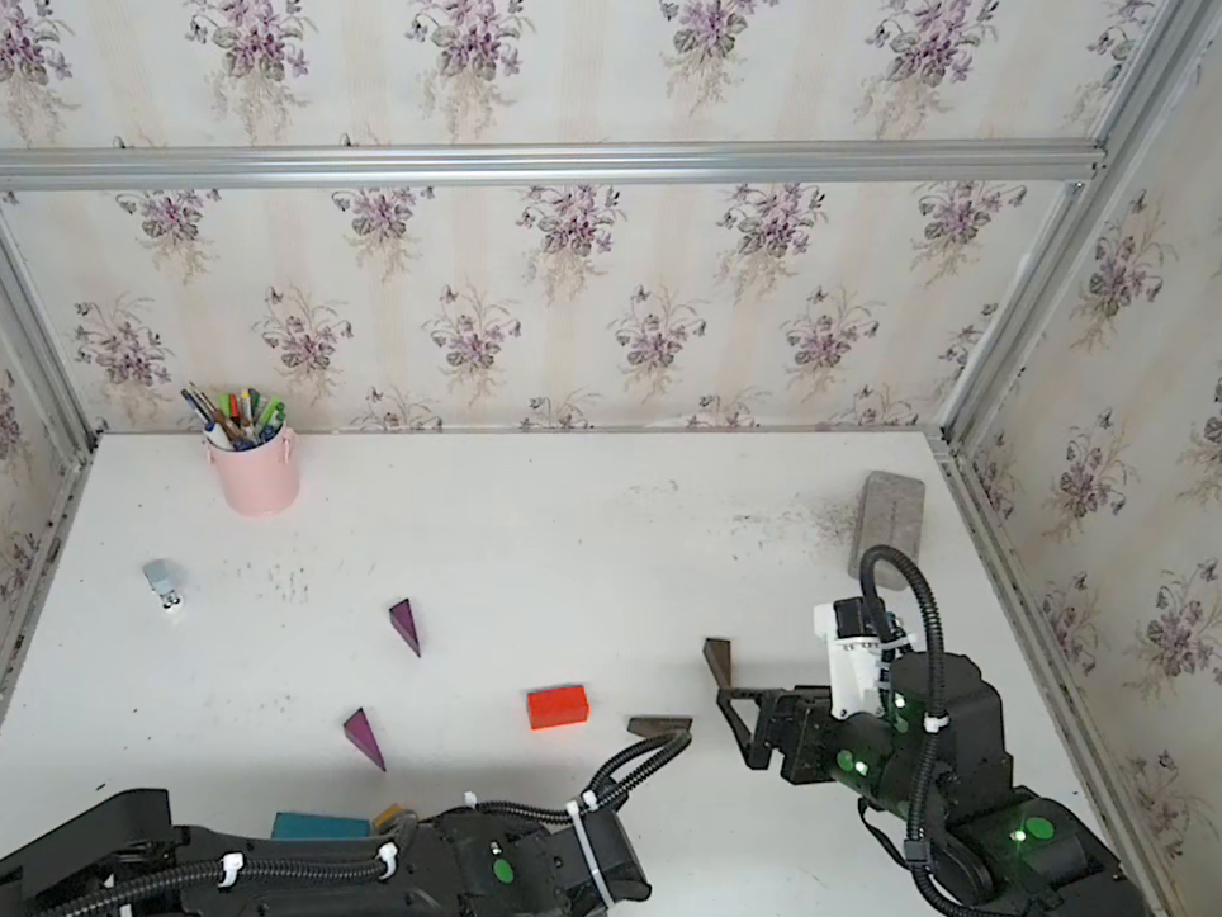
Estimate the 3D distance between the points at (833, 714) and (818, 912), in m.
0.26
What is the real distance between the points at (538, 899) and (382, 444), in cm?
75.9
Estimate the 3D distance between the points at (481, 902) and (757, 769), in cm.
27.1
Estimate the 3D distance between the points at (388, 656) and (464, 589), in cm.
12.7
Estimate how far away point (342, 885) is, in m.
0.50
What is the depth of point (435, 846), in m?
0.56
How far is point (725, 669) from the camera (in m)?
0.97
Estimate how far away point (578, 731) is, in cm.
95.1
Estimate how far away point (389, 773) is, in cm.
92.4
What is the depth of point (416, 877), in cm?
53.9
